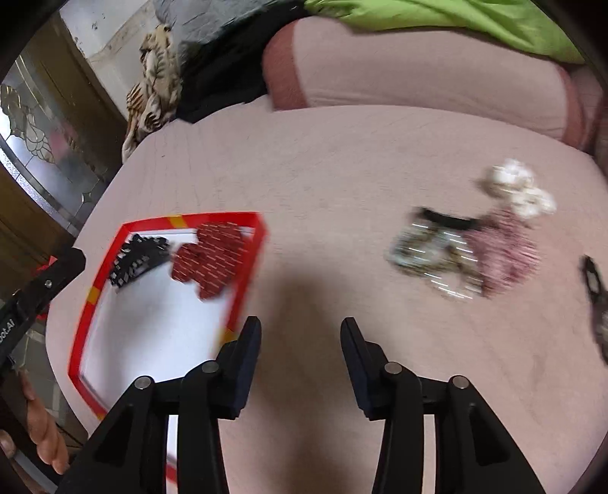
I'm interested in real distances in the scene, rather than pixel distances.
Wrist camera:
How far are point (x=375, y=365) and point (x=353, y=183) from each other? 8.6 inches
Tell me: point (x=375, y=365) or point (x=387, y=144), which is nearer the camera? point (x=375, y=365)
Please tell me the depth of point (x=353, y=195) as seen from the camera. 9.6 inches
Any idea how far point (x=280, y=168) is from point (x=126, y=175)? 20.9 inches
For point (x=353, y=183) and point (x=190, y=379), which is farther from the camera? point (x=353, y=183)
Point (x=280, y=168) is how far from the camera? 11.8 inches
